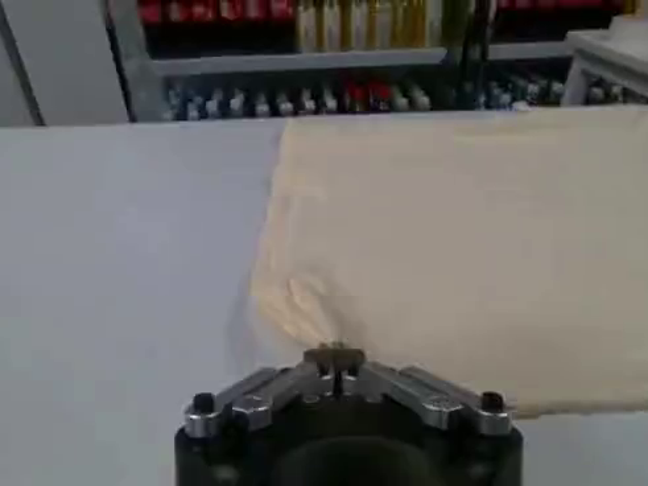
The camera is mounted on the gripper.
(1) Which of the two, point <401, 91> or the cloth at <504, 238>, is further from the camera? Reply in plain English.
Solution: Between point <401, 91> and the cloth at <504, 238>, the greater distance from the camera belongs to point <401, 91>.
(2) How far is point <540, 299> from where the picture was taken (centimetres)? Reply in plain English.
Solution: The range from the camera to point <540, 299> is 30.3 cm.
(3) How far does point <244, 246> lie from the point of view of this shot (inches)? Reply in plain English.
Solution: Point <244, 246> is at a depth of 14.1 in.
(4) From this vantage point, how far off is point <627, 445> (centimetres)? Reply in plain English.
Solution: The range from the camera to point <627, 445> is 21.4 cm.
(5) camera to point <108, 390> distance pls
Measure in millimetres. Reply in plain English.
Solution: From the lens, point <108, 390> is about 240 mm away.
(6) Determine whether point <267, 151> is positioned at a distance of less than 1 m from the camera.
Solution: Yes
